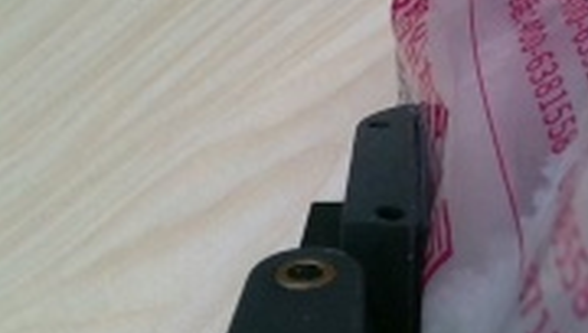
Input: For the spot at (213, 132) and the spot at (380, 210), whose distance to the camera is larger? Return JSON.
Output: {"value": "spot at (213, 132)"}
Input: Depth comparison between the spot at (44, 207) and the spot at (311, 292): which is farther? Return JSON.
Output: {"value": "spot at (44, 207)"}
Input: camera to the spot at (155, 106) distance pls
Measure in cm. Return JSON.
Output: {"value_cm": 20.8}
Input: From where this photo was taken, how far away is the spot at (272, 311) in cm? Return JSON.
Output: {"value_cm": 7.2}
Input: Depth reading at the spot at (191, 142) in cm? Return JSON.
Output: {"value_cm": 19.6}
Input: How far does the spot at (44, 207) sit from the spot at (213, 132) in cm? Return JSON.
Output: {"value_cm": 4.8}
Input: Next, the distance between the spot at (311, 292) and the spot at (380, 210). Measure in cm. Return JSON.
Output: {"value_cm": 1.9}
